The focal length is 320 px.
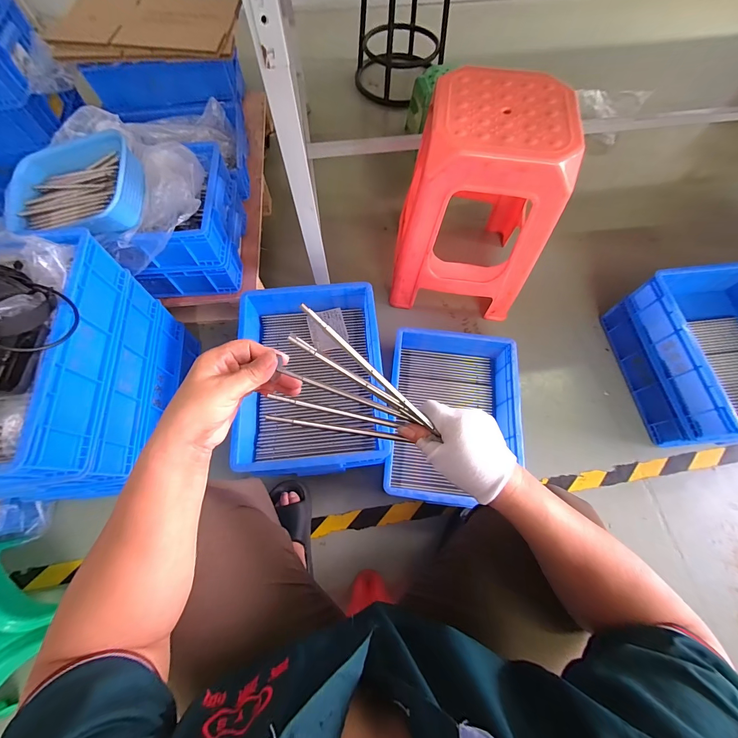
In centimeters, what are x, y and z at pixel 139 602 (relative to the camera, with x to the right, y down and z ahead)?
(-19.6, 20.0, 27.3)

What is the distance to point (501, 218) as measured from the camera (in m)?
0.995

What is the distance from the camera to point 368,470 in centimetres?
78.7

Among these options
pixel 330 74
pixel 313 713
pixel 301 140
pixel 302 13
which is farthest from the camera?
pixel 330 74

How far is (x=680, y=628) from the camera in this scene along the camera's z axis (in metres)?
0.273

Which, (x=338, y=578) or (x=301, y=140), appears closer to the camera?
(x=301, y=140)

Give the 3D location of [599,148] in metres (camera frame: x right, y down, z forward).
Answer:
(0.871, -0.834, 1.207)

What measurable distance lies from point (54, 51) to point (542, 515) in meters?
1.491

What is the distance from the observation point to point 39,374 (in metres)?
0.446

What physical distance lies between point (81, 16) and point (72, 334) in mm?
1078

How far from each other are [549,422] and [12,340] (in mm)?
1094

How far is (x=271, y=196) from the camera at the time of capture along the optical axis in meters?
1.084

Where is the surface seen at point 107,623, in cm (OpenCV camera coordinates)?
(-21.5, 21.0, 26.3)

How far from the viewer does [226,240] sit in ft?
2.546

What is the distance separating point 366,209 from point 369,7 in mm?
815

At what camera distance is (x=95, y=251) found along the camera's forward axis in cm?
55.9

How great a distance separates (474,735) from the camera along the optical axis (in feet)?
0.579

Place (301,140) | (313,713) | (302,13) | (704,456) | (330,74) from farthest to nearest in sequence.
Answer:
(330,74), (302,13), (704,456), (301,140), (313,713)

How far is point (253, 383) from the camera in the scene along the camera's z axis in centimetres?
30.4

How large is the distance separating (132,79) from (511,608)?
1451mm

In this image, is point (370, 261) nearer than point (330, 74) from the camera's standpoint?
Yes

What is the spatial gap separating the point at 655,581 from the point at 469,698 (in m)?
0.213

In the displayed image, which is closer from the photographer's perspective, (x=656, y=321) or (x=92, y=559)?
(x=92, y=559)
